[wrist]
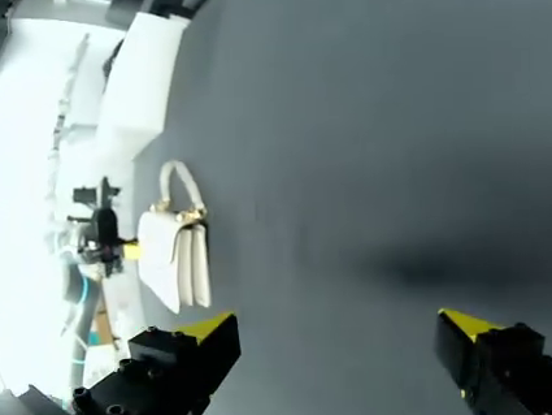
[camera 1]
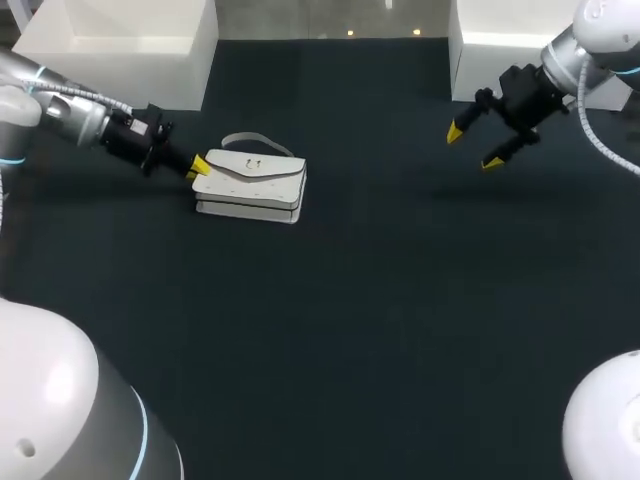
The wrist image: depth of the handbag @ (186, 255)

Roughly 384 mm.

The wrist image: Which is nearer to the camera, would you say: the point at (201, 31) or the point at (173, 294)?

The point at (173, 294).

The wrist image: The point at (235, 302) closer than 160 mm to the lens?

No.

